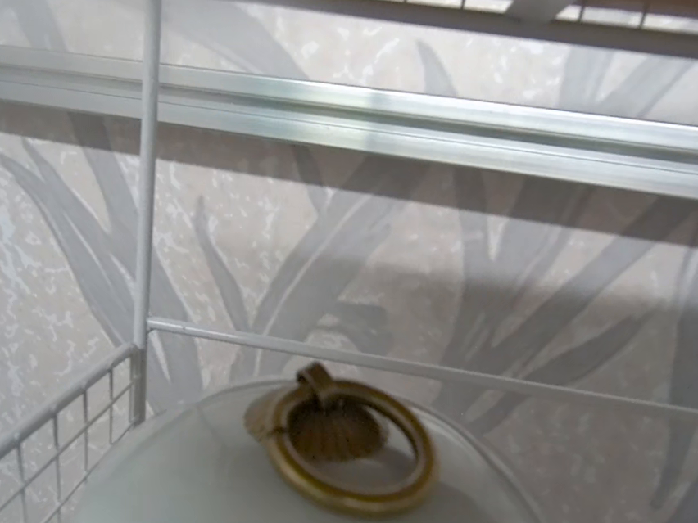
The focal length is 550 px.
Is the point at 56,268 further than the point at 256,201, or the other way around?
the point at 56,268

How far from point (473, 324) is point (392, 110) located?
12.6cm

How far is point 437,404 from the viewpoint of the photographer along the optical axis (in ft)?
1.161

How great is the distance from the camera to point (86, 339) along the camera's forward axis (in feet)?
1.320

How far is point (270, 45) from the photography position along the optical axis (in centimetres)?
34.0

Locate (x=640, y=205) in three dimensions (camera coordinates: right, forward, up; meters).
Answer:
(0.153, 0.312, 0.026)

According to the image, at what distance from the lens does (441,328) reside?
34.5cm

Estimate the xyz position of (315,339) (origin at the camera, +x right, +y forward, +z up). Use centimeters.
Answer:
(-2.3, 36.4, -4.9)

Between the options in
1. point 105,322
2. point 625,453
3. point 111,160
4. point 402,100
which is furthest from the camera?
point 105,322

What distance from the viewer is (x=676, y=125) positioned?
0.952ft

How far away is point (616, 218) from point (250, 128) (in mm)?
207

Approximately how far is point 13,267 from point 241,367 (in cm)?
19.2

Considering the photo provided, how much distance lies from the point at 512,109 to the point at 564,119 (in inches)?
1.02

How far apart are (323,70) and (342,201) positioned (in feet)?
0.230

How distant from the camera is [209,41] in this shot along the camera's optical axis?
13.65 inches

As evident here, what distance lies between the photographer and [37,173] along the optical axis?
0.385m

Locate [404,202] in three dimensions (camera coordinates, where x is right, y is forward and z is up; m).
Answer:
(0.031, 0.337, 0.031)

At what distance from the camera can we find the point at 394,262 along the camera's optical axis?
1.131 feet

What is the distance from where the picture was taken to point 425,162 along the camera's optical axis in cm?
33.1

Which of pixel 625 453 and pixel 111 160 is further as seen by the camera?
pixel 111 160

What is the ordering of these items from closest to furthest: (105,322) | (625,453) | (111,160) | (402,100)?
(402,100)
(625,453)
(111,160)
(105,322)

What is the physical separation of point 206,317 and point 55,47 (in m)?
0.193

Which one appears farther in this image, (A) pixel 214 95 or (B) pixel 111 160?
(B) pixel 111 160
